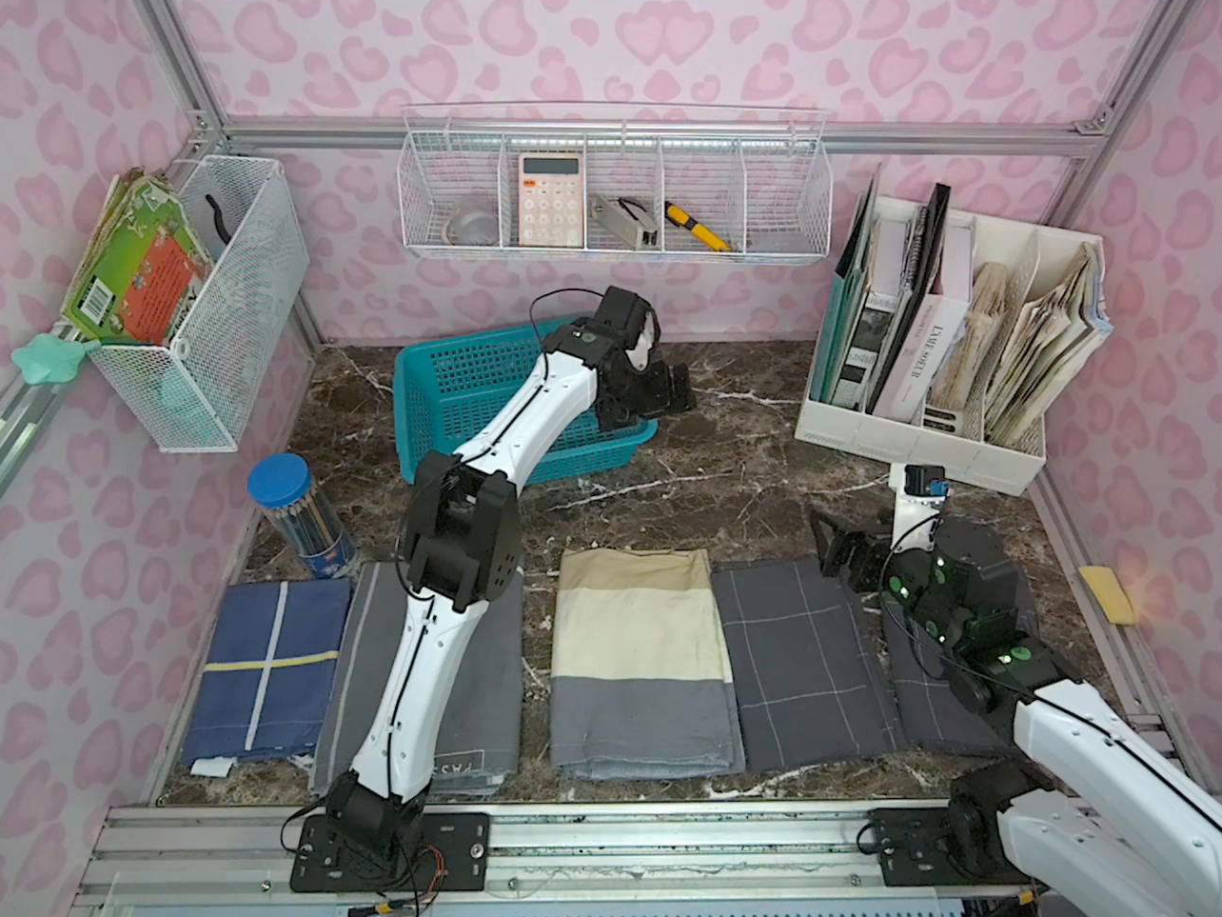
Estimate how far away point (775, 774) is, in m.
0.797
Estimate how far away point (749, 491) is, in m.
1.038
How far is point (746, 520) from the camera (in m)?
1.007
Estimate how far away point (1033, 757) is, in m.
0.573
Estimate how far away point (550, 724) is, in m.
0.825
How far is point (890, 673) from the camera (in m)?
0.869
